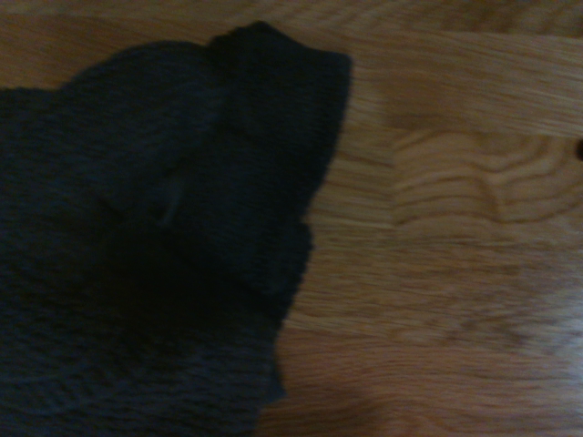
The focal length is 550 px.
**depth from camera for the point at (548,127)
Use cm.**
27.3 centimeters

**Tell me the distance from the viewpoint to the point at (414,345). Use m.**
0.265 meters

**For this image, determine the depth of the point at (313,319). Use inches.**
10.6 inches

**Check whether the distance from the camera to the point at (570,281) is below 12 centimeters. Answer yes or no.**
no

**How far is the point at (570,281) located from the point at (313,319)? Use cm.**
12.4 centimeters

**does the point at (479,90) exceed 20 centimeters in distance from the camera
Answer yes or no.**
yes

